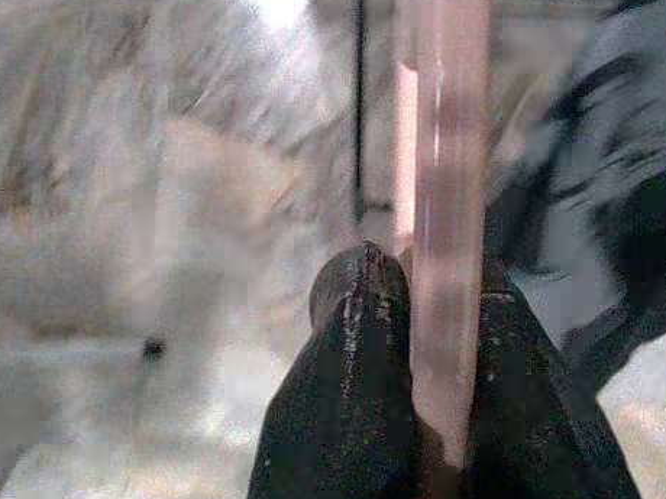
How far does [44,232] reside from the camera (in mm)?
1054

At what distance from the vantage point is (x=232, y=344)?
90.7cm

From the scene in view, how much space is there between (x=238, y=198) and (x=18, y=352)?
421 millimetres

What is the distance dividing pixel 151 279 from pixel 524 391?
0.974 meters

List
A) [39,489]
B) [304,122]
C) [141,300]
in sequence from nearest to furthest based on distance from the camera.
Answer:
[39,489], [141,300], [304,122]

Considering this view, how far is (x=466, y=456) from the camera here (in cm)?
6.3

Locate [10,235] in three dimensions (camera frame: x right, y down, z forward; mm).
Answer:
(-562, -26, 1055)

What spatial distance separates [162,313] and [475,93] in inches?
36.85

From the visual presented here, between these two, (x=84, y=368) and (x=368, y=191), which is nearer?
(x=84, y=368)

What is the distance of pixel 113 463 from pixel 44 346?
0.227 meters

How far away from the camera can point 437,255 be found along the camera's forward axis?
2.37 inches

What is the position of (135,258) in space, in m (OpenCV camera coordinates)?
(-0.331, 0.014, 1.008)

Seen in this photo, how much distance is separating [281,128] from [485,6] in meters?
1.151

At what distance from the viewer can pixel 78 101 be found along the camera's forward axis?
4.151 ft

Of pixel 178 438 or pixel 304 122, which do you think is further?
pixel 304 122

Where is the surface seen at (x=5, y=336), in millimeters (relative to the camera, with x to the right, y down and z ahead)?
(-508, 134, 943)

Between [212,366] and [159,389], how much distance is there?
0.261 ft

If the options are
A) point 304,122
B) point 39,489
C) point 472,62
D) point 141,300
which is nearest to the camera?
point 472,62

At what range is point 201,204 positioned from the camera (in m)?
1.072

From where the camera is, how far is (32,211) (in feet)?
3.557

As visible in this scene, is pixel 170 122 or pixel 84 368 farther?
pixel 170 122

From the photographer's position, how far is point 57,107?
4.122ft

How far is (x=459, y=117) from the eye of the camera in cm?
6.0
